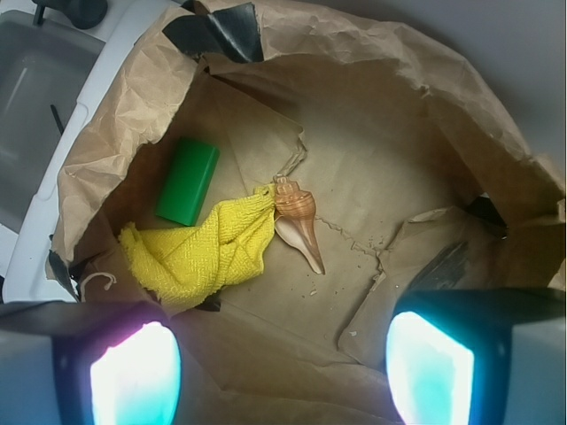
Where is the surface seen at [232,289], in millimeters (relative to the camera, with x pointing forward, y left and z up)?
(233, 29, -58)

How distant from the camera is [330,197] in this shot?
0.236 meters

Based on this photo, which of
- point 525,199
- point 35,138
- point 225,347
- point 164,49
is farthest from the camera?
point 35,138

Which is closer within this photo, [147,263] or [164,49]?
[164,49]

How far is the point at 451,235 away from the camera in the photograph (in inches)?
9.18

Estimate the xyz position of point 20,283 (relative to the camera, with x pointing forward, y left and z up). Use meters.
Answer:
(0.226, 0.207, -0.056)

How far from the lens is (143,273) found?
159 millimetres

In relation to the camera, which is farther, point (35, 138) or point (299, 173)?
point (35, 138)

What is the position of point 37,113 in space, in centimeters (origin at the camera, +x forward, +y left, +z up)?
(30.7, 26.1, 11.6)

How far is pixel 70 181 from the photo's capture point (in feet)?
0.363

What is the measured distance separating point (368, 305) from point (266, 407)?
0.373 ft

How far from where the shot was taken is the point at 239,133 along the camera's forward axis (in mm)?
228

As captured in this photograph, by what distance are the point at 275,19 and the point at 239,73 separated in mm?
95

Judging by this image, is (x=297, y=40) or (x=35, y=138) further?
(x=35, y=138)

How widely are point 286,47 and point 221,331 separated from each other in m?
0.195

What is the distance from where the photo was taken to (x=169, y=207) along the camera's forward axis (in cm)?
21.5

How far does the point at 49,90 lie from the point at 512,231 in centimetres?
45.0

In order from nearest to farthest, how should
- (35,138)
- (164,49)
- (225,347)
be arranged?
(164,49) → (225,347) → (35,138)

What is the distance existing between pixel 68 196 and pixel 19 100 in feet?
1.027

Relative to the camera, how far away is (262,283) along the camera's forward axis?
235 millimetres

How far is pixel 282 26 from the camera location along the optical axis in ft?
0.420

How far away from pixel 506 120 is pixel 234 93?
17.8 cm

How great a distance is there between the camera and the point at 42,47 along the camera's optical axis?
274 millimetres
